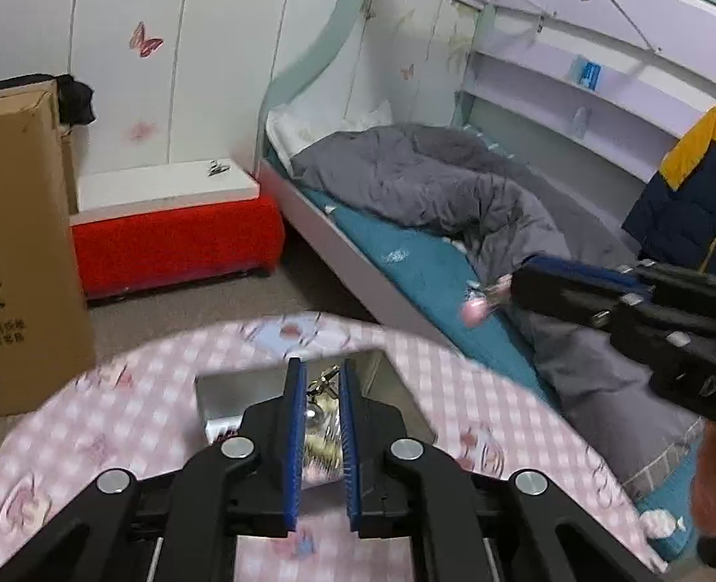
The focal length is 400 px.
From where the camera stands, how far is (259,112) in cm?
147.1

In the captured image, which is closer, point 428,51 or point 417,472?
point 417,472

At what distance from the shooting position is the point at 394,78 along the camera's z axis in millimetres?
1712

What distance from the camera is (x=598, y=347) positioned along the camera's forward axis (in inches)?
27.46

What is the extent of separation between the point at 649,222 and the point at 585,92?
689 millimetres

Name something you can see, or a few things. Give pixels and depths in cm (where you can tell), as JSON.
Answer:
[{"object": "pink charm", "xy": [477, 307]}, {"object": "round table", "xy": [137, 417], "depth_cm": 27.2}, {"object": "bed", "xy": [418, 274], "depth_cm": 106.0}, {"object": "mirrored tray", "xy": [222, 398], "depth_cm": 26.9}, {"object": "metallic trinket", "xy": [323, 411]}]

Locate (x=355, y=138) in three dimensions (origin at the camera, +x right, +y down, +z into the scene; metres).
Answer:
(-0.002, -0.589, 1.485)

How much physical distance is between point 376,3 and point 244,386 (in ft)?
5.696

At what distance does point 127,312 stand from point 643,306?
1.438 metres

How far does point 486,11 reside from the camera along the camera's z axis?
5.552 ft

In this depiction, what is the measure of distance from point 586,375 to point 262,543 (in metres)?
0.700

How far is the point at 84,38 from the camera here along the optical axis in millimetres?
900

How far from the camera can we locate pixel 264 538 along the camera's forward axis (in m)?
0.229

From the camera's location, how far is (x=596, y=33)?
133.4cm

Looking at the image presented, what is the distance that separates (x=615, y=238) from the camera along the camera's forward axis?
1.192 m

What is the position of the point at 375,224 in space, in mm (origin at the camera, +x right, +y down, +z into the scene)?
(56, -202, 1219)

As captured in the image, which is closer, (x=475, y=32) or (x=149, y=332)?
(x=149, y=332)

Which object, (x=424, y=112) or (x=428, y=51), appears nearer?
(x=428, y=51)
